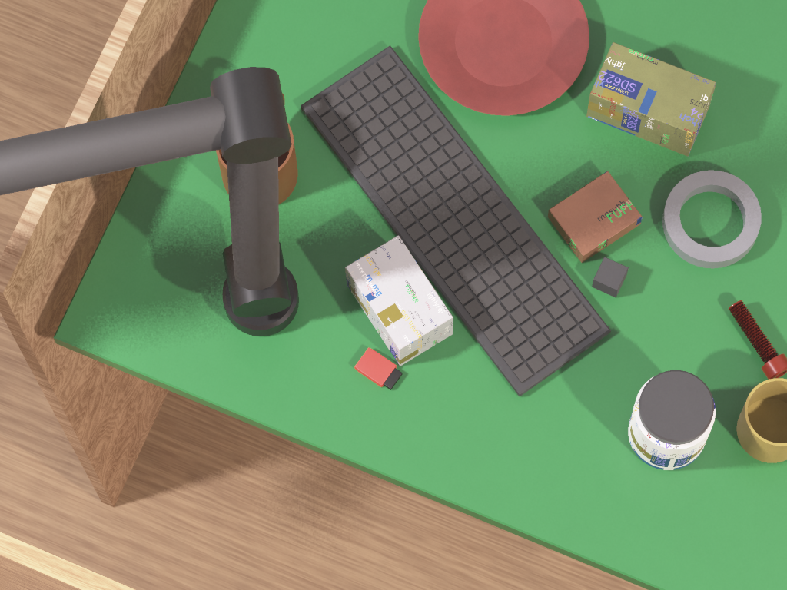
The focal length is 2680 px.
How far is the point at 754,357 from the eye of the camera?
3070 mm

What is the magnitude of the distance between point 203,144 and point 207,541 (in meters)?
1.528

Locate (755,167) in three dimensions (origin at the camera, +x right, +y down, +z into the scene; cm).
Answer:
(42.4, -15.0, 313.7)

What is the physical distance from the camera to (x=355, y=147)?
313.3 centimetres

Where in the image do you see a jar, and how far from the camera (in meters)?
[671,419], 2.921 meters

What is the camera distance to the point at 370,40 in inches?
125.59

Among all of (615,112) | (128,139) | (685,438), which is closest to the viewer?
(128,139)

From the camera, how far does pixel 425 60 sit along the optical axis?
3.159 metres

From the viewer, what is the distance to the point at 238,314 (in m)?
3.006

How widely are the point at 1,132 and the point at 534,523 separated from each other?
1457 mm

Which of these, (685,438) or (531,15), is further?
(531,15)

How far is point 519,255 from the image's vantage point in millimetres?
3091

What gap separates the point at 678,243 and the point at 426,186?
0.298m

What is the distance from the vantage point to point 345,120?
123.72 inches

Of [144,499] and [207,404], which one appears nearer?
[207,404]

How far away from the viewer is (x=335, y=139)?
3.139 metres

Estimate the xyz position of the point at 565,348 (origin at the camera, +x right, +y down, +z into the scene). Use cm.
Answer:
(19.6, 6.1, 305.8)

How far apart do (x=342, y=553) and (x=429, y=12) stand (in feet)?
3.469
